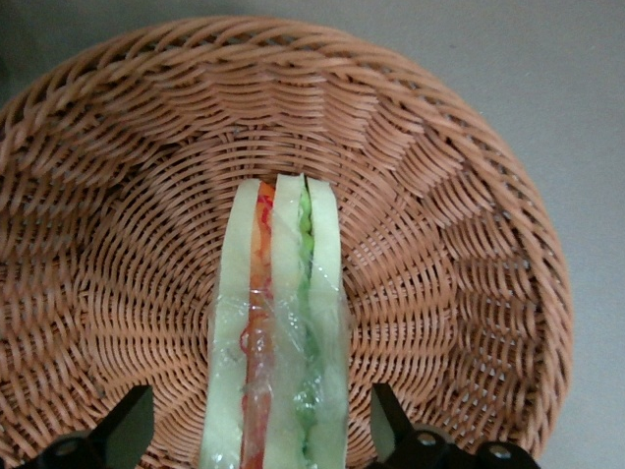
Is the basket seen at (88, 195) nearer the camera than the sandwich seen at (279, 333) is?
Answer: no
Ranking the spot at (38, 226) and the spot at (404, 119) by distance from the camera, which comes out farther?
Answer: the spot at (38, 226)
Measure the spot at (38, 226) to the sandwich seen at (279, 333), straight line.
Answer: 138 millimetres or so.
Do you think the spot at (329, 91) or the spot at (213, 273) is closer to the camera?
Answer: That would be the spot at (329, 91).
Give me the depth of the spot at (291, 354).
Answer: Somewhere near 134 millimetres.
What depth would a depth sensor at the camera report for the spot at (298, 120)?
Answer: Its depth is about 183 millimetres.
In this photo, does the spot at (285, 83) lie less than 380 millimetres from the point the shot was taken from?
Answer: yes
What's the distance between the basket seen at (88, 195) and the spot at (291, 354)?
Answer: Looks like 138 millimetres.
